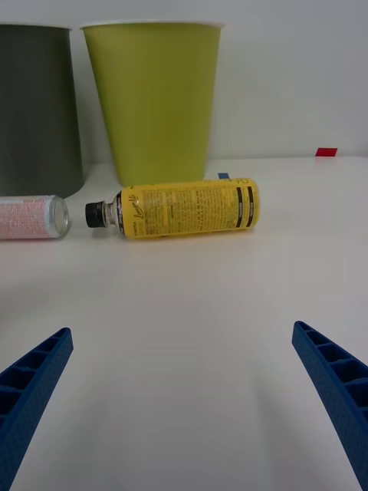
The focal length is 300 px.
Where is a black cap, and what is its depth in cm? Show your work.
Location: (93, 213)
Opposite edges: (93, 202), (96, 227)
Size in pixels = √((96 - 93)² + (227 - 202)²) = 25 px
Actual size ≈ 3.0 cm
Depth = focal length · actual size / size in pixels = 300 · 3.0 / 25 = 36.0 cm
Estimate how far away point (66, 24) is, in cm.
49.6
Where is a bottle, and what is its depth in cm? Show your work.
Location: (152, 210)
Opposite edges: (86, 216), (259, 202)
Size in pixels = √((259 - 86)² + (216 - 202)²) = 174 px
Actual size ≈ 20.3 cm
Depth = focal length · actual size / size in pixels = 300 · 20.3 / 174 = 35.0 cm
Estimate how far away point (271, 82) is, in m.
0.56
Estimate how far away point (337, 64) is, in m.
0.55
